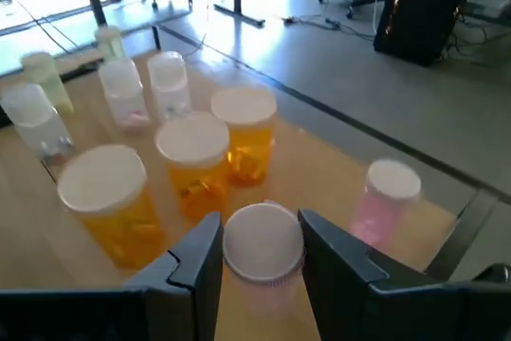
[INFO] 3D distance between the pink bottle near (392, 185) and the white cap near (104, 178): 0.15 m
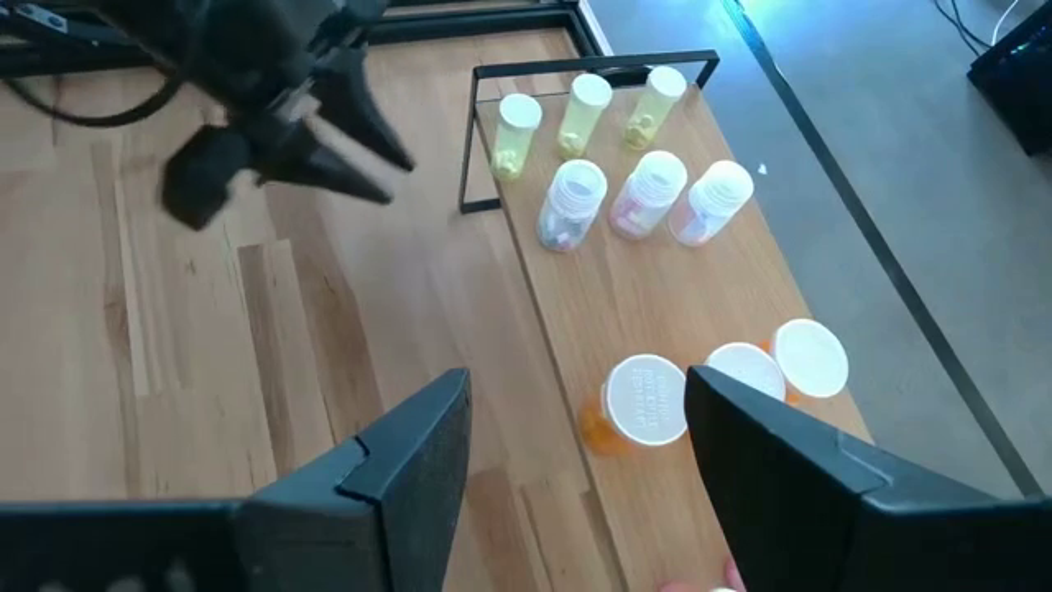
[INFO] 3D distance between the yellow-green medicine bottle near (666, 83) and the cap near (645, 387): 0.22 m
